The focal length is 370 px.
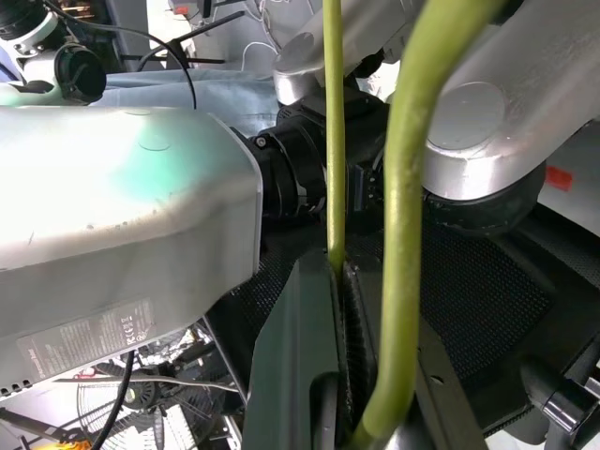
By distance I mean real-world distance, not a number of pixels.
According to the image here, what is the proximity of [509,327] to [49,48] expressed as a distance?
22.43 inches

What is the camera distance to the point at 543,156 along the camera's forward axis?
0.798 ft

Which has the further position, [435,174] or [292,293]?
[435,174]

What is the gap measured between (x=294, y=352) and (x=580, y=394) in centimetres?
39.3

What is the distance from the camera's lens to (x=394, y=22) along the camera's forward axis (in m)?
0.44

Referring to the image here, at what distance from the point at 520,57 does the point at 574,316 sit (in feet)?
0.91

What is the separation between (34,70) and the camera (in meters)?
0.40

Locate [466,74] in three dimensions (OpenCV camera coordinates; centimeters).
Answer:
(11.9, -10.8, 25.9)

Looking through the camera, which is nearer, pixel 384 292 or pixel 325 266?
pixel 384 292

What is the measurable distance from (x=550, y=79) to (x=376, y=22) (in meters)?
0.25

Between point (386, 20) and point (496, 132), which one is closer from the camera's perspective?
point (496, 132)

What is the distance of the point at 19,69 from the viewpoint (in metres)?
0.40

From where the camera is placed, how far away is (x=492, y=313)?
38.7cm

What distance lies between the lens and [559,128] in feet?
0.79

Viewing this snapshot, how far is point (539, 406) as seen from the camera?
13.52 inches

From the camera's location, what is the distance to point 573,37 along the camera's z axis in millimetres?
243

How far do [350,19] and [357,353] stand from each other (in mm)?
441

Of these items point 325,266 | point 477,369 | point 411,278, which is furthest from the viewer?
point 477,369

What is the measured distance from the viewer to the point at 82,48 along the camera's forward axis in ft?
1.34

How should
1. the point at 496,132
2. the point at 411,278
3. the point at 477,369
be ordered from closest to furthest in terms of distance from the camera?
the point at 411,278, the point at 496,132, the point at 477,369

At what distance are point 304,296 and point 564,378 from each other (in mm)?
389

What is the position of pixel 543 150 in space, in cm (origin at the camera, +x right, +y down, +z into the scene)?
(16.1, -5.1, 24.1)

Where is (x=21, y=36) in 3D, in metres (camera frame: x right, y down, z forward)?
(-0.285, -0.197, 0.373)
